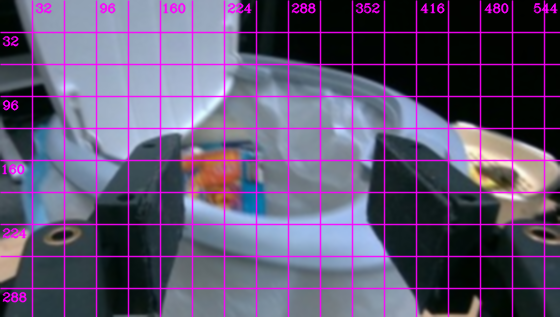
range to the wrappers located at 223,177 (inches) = 11
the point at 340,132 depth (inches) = 11
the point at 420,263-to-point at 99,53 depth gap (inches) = 4
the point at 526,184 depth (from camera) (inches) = 18
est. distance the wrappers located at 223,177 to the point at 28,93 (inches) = 85
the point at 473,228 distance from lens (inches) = 3
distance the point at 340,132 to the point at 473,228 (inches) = 8
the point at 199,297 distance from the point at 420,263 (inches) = 4
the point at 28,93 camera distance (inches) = 78
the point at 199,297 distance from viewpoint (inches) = 6
